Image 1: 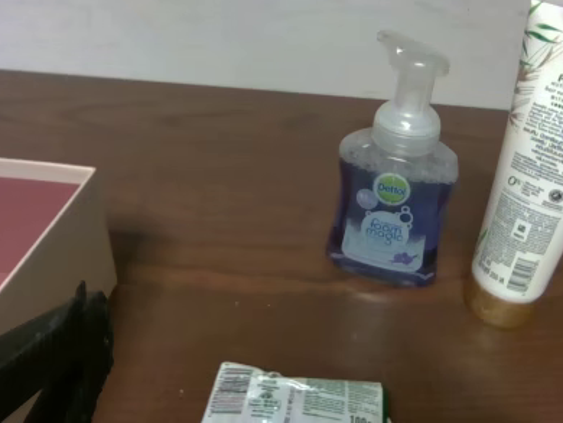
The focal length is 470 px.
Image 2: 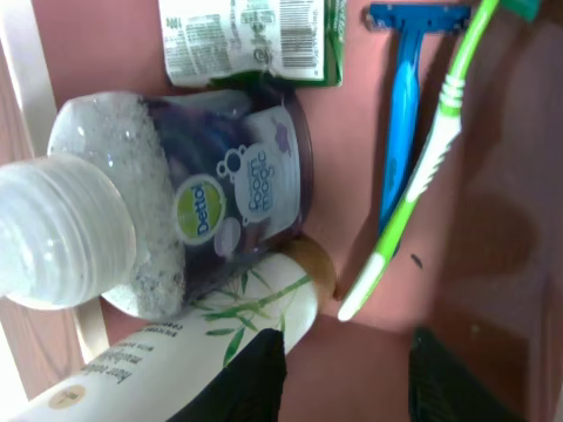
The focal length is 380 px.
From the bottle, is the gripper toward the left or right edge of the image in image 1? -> left
